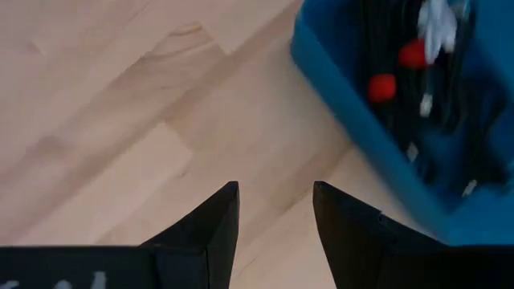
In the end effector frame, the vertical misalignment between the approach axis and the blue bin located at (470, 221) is 0.107 m down.
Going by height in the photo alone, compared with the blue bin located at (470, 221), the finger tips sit higher.
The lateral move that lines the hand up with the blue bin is 0.205 m right.
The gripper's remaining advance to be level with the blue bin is 0.123 m.
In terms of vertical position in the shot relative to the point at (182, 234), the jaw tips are further up.
